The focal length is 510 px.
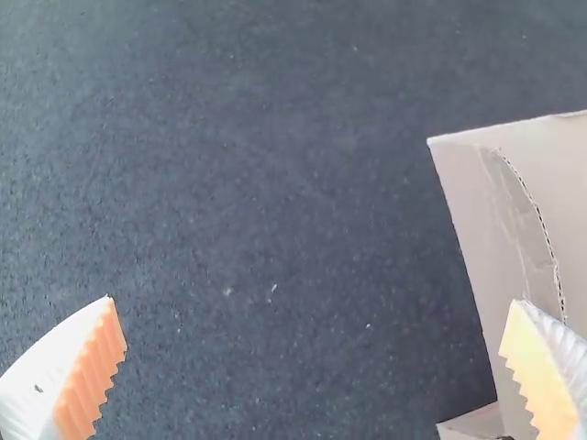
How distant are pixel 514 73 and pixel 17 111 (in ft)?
1.235

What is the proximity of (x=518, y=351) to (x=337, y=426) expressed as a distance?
164mm

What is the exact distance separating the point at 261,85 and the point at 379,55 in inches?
3.33

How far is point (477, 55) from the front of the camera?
1.105 ft

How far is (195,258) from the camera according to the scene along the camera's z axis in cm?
28.3

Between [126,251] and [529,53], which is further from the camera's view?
[529,53]

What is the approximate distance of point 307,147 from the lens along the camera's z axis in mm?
307

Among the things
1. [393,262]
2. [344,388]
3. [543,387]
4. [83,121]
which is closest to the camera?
[543,387]

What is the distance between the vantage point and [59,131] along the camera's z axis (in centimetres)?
30.6

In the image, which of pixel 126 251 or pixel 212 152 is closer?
pixel 126 251

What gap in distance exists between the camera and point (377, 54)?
332 millimetres

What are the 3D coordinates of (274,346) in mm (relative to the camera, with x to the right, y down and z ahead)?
(-23, 64, 269)

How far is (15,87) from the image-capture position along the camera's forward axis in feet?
1.045

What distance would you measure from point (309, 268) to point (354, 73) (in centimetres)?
13.6

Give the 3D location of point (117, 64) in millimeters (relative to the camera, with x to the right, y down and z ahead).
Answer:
(-144, -120, 324)

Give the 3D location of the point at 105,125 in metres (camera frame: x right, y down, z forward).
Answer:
(-0.142, -0.070, 0.308)

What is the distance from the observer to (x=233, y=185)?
297 millimetres

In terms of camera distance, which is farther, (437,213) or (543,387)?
(437,213)

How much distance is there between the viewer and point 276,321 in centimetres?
27.4

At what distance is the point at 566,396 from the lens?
0.087 metres

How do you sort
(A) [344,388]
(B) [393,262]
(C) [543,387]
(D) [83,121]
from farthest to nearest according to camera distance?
(D) [83,121] > (B) [393,262] > (A) [344,388] > (C) [543,387]

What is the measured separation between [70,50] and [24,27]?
0.079 meters

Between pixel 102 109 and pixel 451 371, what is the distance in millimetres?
281
